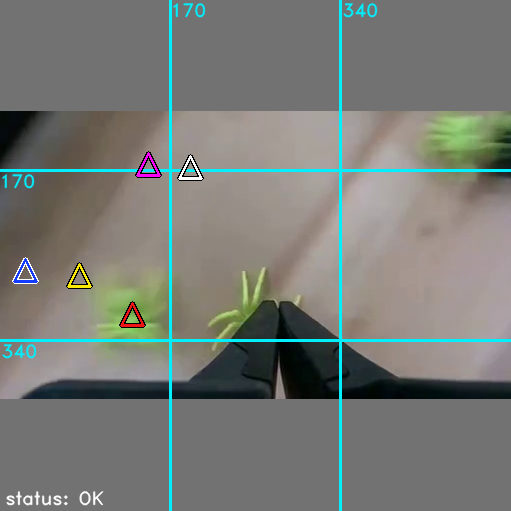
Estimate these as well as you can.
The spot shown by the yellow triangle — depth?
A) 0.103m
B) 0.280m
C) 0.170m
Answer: A) 0.103m
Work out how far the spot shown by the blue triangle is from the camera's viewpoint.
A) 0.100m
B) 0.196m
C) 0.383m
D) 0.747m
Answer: A) 0.100m
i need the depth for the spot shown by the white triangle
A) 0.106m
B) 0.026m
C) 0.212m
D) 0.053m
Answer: A) 0.106m
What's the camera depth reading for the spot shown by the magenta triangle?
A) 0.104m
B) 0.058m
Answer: A) 0.104m
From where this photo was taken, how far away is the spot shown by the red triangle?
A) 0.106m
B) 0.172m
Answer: A) 0.106m
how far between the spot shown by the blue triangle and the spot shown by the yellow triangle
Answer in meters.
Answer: 0.016m
